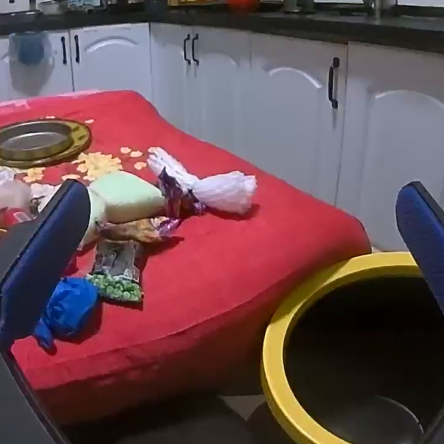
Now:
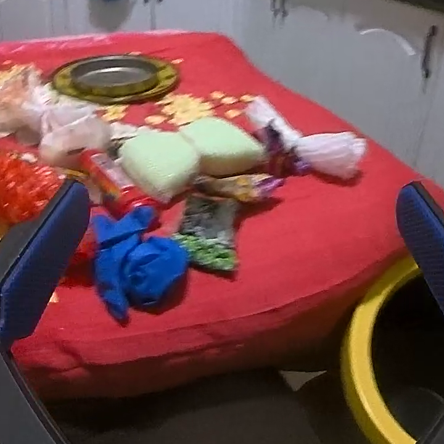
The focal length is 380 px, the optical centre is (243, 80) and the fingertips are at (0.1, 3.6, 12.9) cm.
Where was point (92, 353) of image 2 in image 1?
[30, 380]
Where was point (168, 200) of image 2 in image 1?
[81, 247]
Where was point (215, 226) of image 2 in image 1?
[120, 265]
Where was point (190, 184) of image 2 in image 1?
[97, 231]
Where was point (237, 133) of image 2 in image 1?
[140, 183]
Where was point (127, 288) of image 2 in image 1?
[50, 322]
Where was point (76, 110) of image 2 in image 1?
out of view
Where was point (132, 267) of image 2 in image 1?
[51, 303]
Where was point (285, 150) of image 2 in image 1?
[183, 194]
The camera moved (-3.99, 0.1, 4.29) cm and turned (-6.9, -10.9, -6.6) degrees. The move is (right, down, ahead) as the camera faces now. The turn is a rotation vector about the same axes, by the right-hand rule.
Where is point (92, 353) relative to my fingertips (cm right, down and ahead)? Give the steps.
Same point in image 1: (30, 380)
Lens distortion: too large to triangulate
Depth by eye ~ 16.9 cm
Right of the camera ~ -9.0 cm
Down from the camera ~ 16.3 cm
Offset = (right, down, depth) - fingertips = (-9.0, 16.3, 16.9) - (0.1, 3.6, 12.9) = (-9.1, 12.7, 4.0) cm
Would the fingertips close on that exact spot? no
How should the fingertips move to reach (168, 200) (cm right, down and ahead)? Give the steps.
Same point in image 1: (81, 247)
Lens distortion: too large to triangulate
Depth by eye ~ 29.8 cm
Right of the camera ~ -6.2 cm
Down from the camera ~ 9.9 cm
Offset = (right, down, depth) - fingertips = (-6.2, 9.9, 29.8) - (0.1, 3.6, 12.9) = (-6.3, 6.3, 16.9) cm
Would the fingertips close on that exact spot? no
